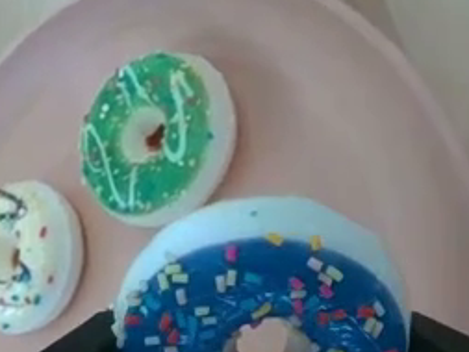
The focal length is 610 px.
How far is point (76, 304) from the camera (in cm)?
18.7
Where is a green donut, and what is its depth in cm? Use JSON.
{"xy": [158, 136], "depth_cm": 16.4}
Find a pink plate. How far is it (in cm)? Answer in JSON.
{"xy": [419, 189], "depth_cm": 12.2}
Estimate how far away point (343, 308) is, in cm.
8.9
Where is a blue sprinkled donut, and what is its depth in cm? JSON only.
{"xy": [262, 334], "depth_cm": 9.8}
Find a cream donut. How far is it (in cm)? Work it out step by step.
Location: (17, 256)
Edges: (22, 182), (22, 332)
Size in the image = 332 - 182 = 150 px
Actual size ≈ 4.7 cm
Distance = focal length * actual size / size in the image = 610 * 4.7 / 150 = 19.1 cm
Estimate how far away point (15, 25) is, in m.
0.243
